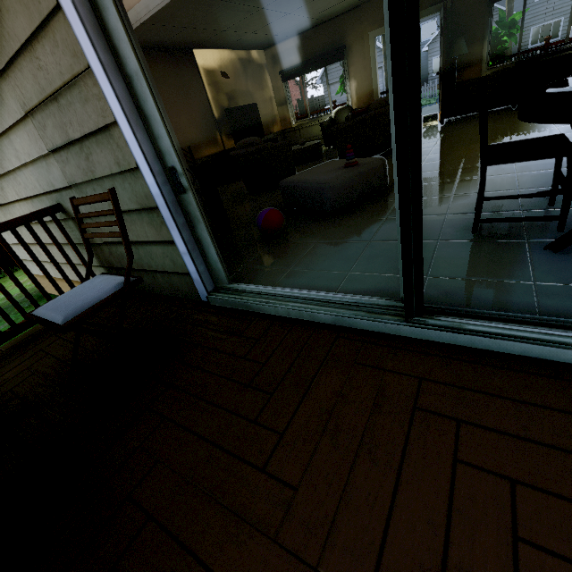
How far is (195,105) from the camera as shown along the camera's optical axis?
258 inches

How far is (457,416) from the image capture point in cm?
101

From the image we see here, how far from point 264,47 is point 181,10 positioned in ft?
14.8

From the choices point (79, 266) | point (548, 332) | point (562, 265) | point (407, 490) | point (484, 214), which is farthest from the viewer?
point (79, 266)

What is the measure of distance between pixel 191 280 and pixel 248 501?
1.55 meters

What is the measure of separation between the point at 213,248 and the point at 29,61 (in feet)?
5.00

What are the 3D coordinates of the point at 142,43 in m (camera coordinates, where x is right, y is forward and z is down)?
(-2.64, 5.26, -4.46)

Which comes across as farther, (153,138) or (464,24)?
(464,24)

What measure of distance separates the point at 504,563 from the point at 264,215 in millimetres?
2642

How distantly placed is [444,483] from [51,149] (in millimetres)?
2997

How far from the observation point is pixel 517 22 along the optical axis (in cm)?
676

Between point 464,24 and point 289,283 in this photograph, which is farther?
point 464,24

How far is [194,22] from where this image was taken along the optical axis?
16.5 feet

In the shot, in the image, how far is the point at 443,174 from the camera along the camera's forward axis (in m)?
3.37

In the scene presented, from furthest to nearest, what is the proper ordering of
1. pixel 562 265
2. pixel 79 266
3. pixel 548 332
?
pixel 79 266 > pixel 562 265 > pixel 548 332

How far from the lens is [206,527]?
912mm

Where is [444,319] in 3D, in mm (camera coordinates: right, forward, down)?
(708, 1276, 150)

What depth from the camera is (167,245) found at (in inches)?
81.3

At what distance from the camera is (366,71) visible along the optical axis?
24.2 feet

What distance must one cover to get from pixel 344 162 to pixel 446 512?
347 cm

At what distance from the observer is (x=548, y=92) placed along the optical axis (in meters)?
1.54

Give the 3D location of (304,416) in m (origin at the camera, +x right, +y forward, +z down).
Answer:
(0.07, 1.16, 0.53)

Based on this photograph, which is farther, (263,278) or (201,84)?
(201,84)
